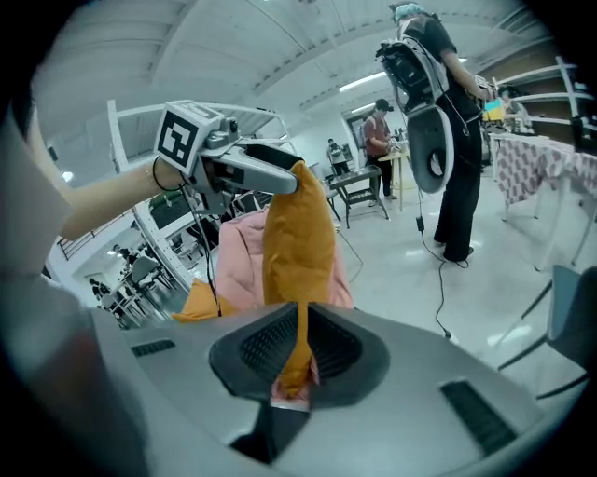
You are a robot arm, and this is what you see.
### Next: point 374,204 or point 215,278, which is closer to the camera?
point 215,278

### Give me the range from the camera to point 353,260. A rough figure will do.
1.3 m

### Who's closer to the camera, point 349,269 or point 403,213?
point 349,269

